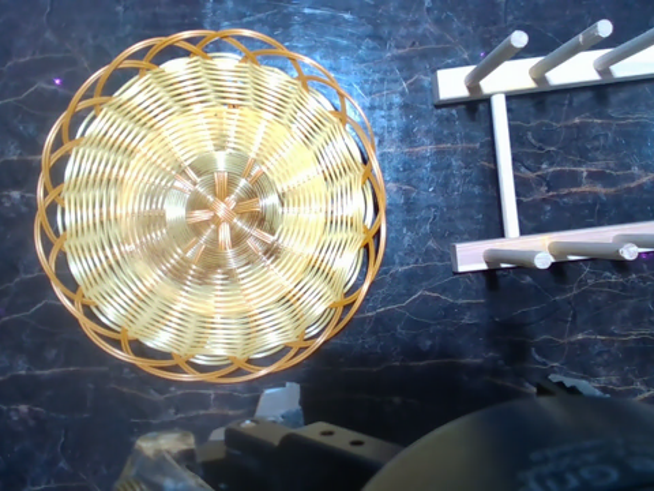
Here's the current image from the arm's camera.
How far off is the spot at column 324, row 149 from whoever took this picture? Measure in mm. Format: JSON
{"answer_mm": 404}
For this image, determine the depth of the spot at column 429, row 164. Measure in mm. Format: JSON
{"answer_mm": 424}
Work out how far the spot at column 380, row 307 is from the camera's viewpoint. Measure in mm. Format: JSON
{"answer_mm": 424}
